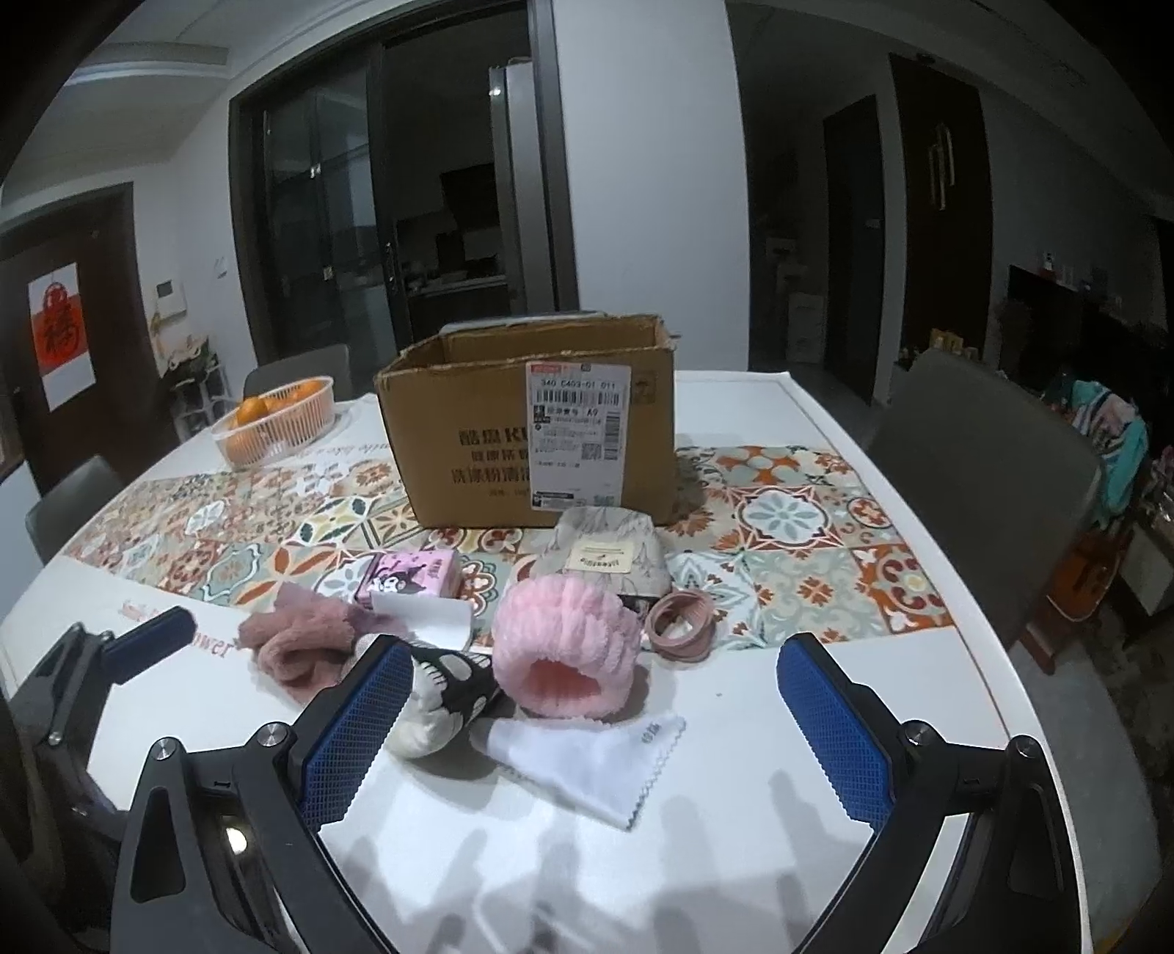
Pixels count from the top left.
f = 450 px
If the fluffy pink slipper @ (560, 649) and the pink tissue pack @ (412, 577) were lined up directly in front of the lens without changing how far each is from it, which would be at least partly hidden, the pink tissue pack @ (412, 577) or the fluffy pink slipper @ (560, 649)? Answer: the pink tissue pack
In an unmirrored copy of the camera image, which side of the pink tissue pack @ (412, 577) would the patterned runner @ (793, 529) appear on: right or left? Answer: right
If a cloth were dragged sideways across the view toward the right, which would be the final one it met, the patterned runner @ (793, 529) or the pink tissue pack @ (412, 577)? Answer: the patterned runner
